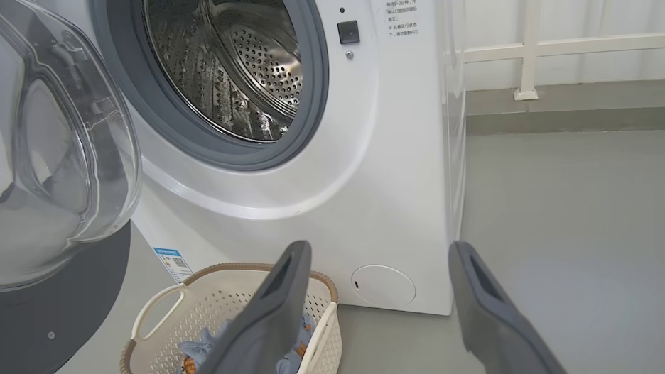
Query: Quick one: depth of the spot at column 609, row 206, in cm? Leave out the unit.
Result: 65.8
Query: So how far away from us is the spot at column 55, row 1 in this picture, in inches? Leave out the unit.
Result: 18.1
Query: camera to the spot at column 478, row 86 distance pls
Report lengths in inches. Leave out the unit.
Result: 41.6
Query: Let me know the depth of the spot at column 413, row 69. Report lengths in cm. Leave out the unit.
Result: 33.6
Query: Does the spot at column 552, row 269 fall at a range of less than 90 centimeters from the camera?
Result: Yes.
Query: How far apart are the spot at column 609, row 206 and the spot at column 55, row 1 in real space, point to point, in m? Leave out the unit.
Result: 0.975
